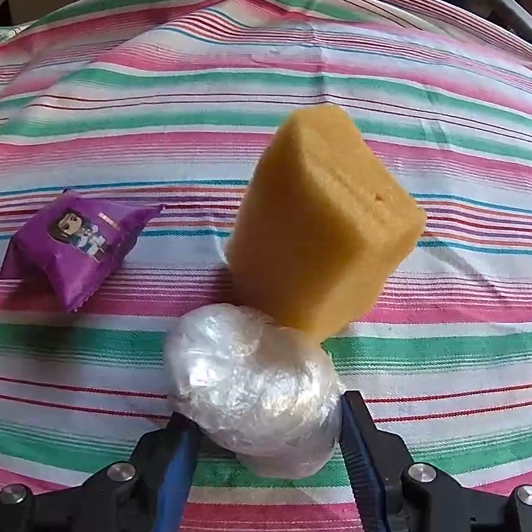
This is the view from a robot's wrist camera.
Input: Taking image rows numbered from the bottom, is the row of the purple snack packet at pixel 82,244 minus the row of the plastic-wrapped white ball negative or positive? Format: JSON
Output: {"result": "positive"}
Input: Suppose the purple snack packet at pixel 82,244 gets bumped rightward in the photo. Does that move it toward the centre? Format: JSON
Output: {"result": "yes"}
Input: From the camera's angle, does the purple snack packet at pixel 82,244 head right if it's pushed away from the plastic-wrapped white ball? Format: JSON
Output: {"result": "no"}
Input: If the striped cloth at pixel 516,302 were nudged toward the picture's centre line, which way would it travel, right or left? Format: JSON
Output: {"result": "left"}
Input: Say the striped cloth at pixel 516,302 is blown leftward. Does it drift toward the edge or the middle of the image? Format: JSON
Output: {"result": "the middle"}
